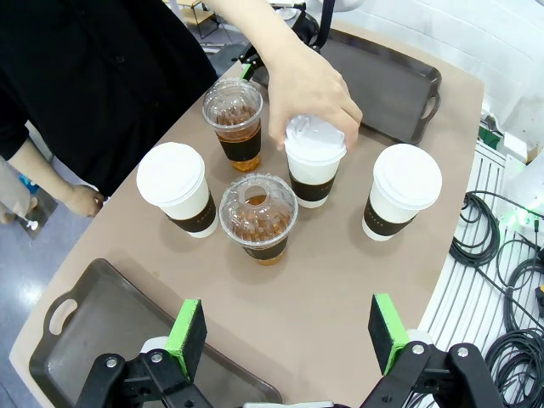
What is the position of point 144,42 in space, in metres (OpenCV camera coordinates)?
(-0.248, -0.324, 0.507)

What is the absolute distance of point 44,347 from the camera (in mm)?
407

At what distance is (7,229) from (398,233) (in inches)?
88.44

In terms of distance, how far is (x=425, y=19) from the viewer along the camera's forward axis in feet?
3.605

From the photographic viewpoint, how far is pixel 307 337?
428mm

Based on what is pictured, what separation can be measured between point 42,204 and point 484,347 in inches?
86.77

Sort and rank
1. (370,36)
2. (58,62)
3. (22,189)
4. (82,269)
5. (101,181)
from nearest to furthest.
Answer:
(58,62)
(82,269)
(101,181)
(370,36)
(22,189)

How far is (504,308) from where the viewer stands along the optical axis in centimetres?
53.1

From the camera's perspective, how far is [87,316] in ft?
1.481

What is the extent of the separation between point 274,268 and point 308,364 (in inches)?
6.22

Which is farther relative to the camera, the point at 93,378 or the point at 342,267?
the point at 342,267

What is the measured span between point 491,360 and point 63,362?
2.760ft

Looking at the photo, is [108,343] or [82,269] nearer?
[108,343]

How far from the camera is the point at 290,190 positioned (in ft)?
1.187

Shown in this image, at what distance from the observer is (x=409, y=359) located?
8.7cm

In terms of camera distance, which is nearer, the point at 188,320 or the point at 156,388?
the point at 156,388

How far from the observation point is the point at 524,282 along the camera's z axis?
0.541 meters

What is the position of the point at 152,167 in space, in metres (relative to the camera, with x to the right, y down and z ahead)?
(-0.152, -0.053, 0.372)

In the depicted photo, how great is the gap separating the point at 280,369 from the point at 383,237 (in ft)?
0.850

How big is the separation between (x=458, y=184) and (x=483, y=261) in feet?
0.682

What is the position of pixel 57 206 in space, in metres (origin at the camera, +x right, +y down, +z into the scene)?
(-1.300, -0.015, 1.554)

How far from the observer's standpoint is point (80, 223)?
4.890 ft

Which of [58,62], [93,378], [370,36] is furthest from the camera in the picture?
[370,36]
